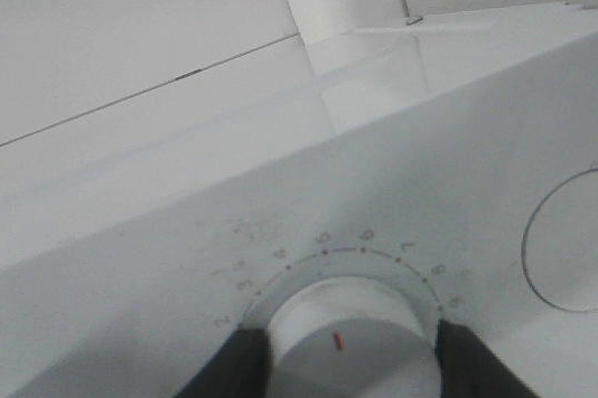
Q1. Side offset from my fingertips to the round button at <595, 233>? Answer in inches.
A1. right by 2.3

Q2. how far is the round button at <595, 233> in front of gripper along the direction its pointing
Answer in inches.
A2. 0.7

